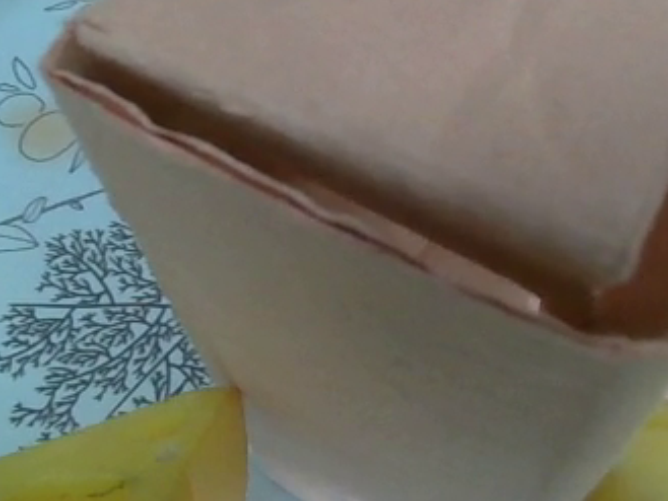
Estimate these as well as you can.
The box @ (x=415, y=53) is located 6.2 centimeters from the end effector's fingertips.
